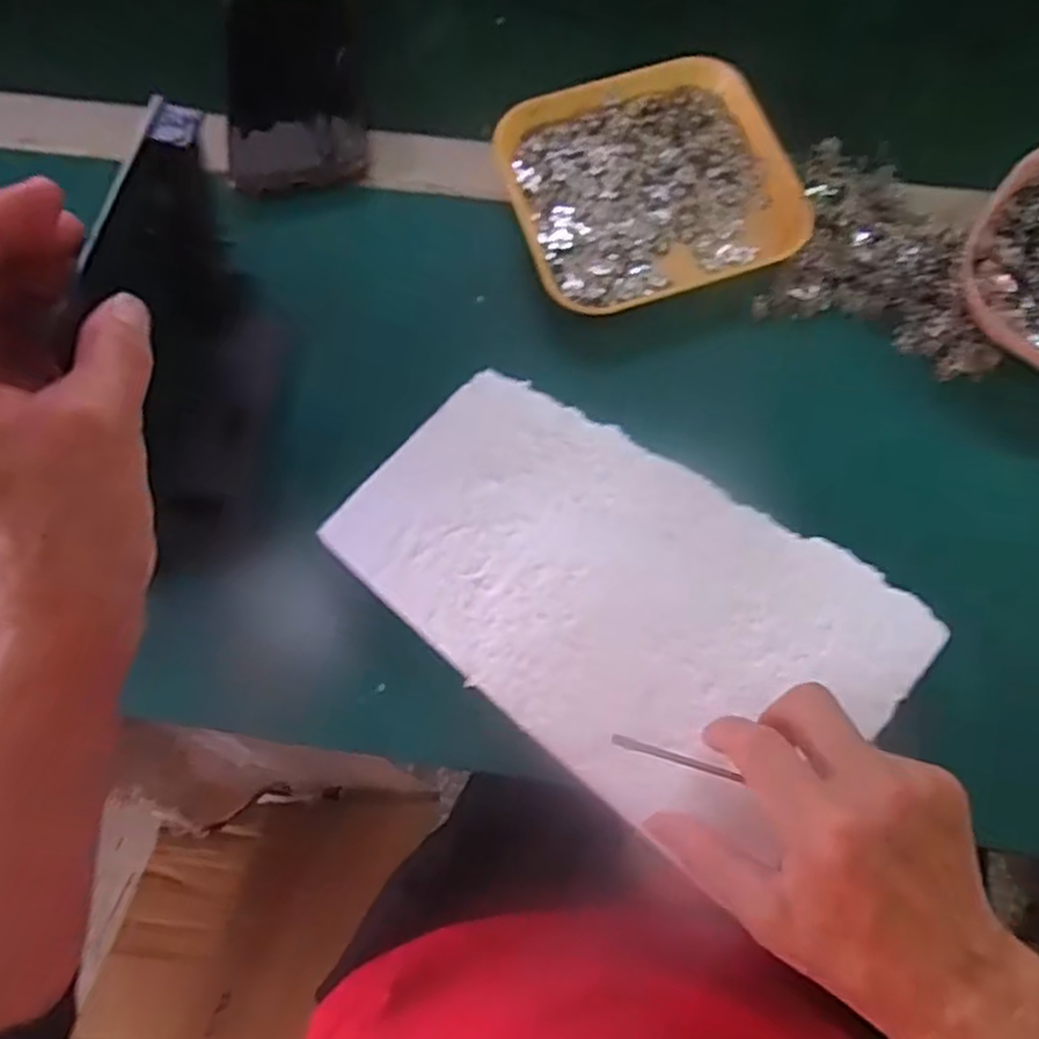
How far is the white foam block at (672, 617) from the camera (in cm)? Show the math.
Edge pixels: (453, 395), (873, 739)
Physical span ~ 24.5 cm
Apparent span = sqrt((873 - 453)**2 + (739 - 395)**2) = 543 px
Focal length ~ 790 px
Depth = focal length * physical span / apparent span = 790 * 24.5 / 543 = 35.6 cm
